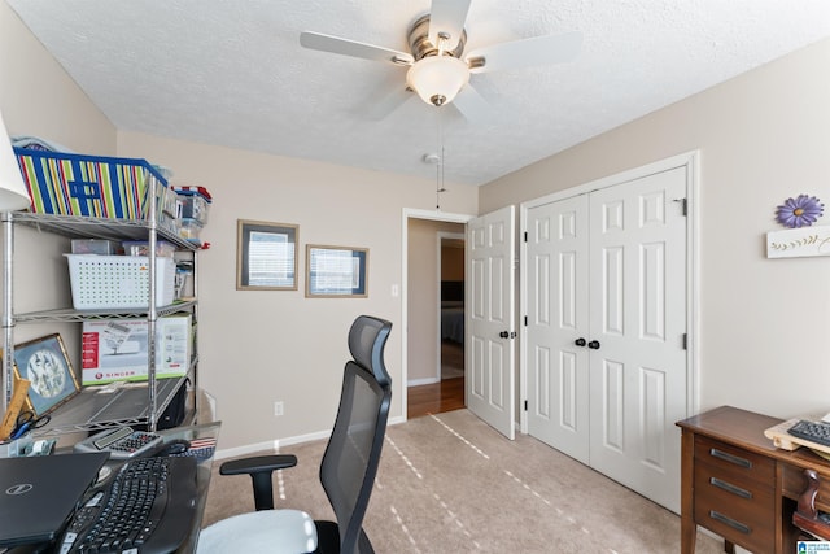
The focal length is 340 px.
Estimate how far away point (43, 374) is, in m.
1.38
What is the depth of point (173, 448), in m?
1.22
